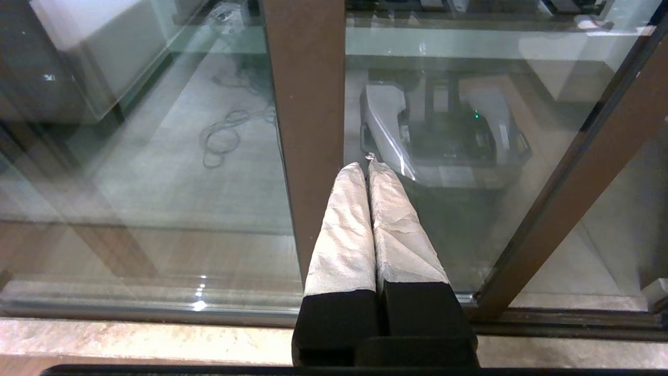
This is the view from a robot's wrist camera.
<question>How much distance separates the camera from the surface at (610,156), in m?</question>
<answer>0.502 meters</answer>
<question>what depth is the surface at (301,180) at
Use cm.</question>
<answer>46.8 centimeters</answer>
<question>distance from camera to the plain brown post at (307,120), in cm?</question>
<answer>39.2 centimeters</answer>
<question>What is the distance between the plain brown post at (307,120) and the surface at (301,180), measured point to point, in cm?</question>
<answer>10.2 centimeters</answer>
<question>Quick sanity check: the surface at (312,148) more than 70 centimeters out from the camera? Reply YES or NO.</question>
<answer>NO</answer>
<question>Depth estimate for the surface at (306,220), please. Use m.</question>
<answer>0.537 meters</answer>
